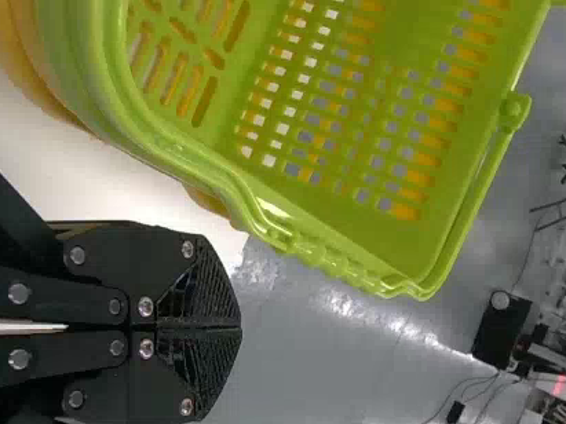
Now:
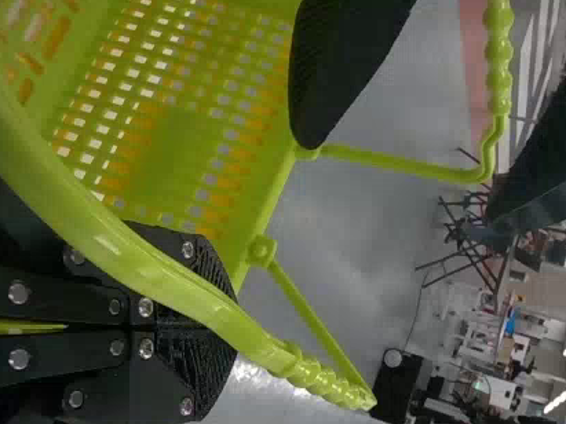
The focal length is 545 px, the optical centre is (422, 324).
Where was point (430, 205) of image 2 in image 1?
[550, 144]
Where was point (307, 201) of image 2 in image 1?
hidden
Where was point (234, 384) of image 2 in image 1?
[355, 309]
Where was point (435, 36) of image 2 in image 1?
out of view
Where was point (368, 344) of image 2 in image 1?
[477, 284]
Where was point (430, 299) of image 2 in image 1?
[541, 244]
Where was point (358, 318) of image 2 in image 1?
[471, 256]
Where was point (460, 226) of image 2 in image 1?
out of view
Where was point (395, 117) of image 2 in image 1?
hidden
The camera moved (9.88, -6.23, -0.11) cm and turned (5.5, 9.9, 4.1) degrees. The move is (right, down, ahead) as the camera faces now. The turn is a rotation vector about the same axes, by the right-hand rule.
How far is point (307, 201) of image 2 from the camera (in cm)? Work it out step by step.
Match in image 1: hidden, so can't triangulate
Estimated depth ≈ 244.9 cm
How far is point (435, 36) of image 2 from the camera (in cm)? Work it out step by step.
Match in image 1: out of view, so can't triangulate
Estimated depth ≈ 363.7 cm
